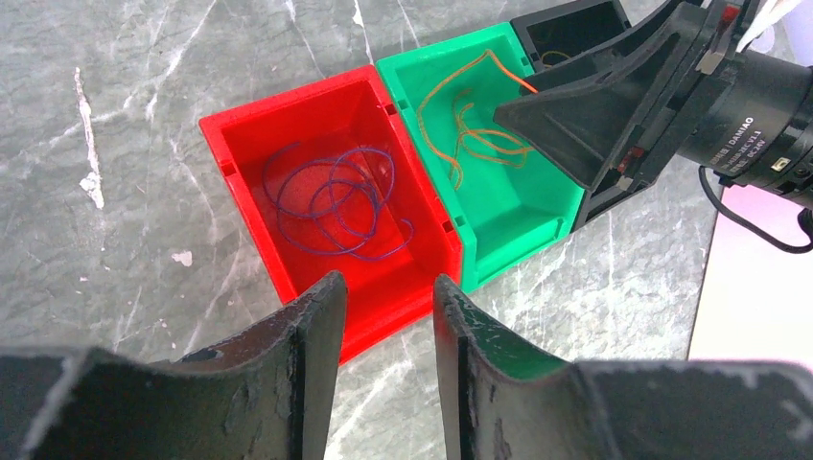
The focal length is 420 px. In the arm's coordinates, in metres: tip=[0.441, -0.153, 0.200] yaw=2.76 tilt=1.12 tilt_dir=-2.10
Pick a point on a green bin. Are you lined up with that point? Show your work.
Green bin: at (512, 206)
Where the gripper would land if it went straight down: (326, 300)
Error right in the image ≈ 0.166 m
Error up in the image ≈ 0.091 m
Image right, in the arm's axes = (cos(yaw), sin(yaw)) = (cos(2.76), sin(2.76)) = (-0.928, 0.372)
Image up, in the arm's axes = (-sin(yaw), cos(yaw)) = (-0.372, -0.928)
Move = error right × image right + error up × image up = 0.166 × (-0.928, 0.372) + 0.091 × (-0.372, -0.928) = (-0.188, -0.023) m
New position = tip + move = (0.441, -0.153) + (-0.188, -0.023) = (0.253, -0.176) m
Length of the move = √((-0.188)² + (-0.023)²) = 0.189 m
Lined up (within 0.02 m)? 0.189 ≥ 0.02, so no
